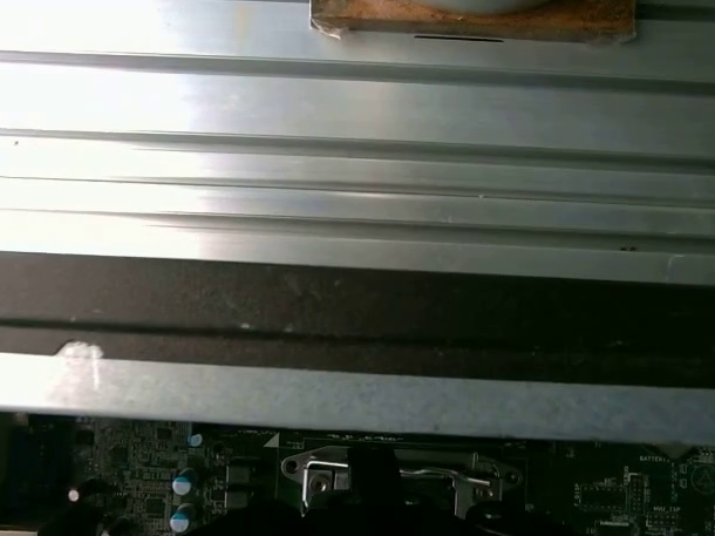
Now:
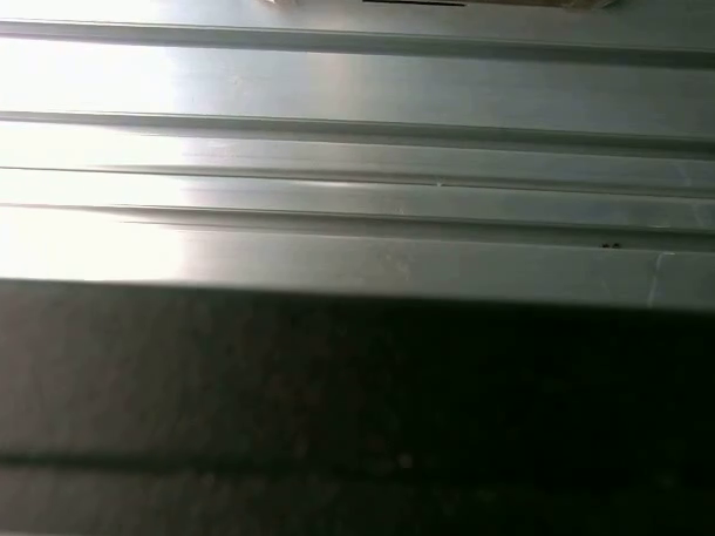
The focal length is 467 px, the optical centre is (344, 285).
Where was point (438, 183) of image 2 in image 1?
[481, 195]
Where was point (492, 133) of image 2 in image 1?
[527, 152]
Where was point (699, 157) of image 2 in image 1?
[705, 173]
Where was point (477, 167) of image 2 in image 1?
[514, 181]
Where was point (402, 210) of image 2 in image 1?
[450, 218]
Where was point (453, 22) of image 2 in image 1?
[493, 56]
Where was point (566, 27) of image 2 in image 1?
[591, 60]
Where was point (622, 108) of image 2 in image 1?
[639, 131]
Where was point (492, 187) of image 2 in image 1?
[527, 198]
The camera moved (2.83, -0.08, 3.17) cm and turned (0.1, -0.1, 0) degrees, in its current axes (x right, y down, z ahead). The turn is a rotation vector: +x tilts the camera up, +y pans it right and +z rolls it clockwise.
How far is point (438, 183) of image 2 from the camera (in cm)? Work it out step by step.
Same point in image 1: (481, 195)
Lens distortion: small
Without the rotation = (481, 195) rotated by (-0.1, 0.1, 0) degrees = (482, 196)
Shift in x = 482 − 438 = 44 px
Pixels from centre = 482 − 344 = 138 px
Depth = (focal length × move right − pixels from centre × move ahead) ÷ shift = (467 × 2.83 − 138 × 3.17) ÷ 44 = (1321.61 − 437.46) ÷ 44 = 884.15 ÷ 44 = 20.1 cm
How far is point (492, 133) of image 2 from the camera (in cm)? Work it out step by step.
Same point in image 1: (527, 152)
Lens distortion: small
Without the rotation = (527, 152) rotated by (-0.1, 0.1, 0) degrees = (528, 153)
Shift in x = 528 − 492 = 36 px
Pixels from centre = 528 − 344 = 184 px
Depth = (focal length × move right − pixels from centre × move ahead) ÷ shift = (467 × 2.83 − 184 × 3.17) ÷ 36 = (1321.61 − 583.28) ÷ 36 = 738.33 ÷ 36 = 20.5 cm
